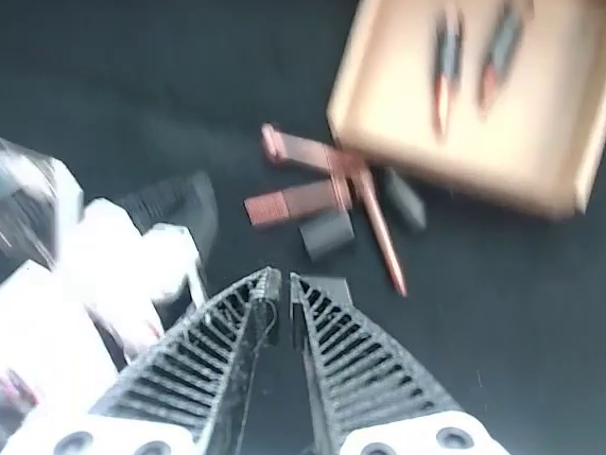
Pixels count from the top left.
Input: So how far away from us is the box seen at column 482, row 100 in this picture in centimeters? Number only.
Output: 32.1
Input: Tell me the distance from the viewpoint to the point at column 409, row 303. Give it in centimeters. Number only.
Output: 32.0
Input: Could you estimate how far the point at column 414, row 316 is from the camera in centimeters? Number only.
Output: 31.8
Input: What depth does the camera see the point at column 348, row 102 at in centimeters? Number only.
Output: 31.4
Input: Tell me how much more distant the point at column 23, row 72 is than the point at column 275, row 447. Give it in centimeters. Number only.
Output: 7.8
Input: Depth of the point at column 541, row 58 from the viewer in centimeters? Number only.
Output: 31.8
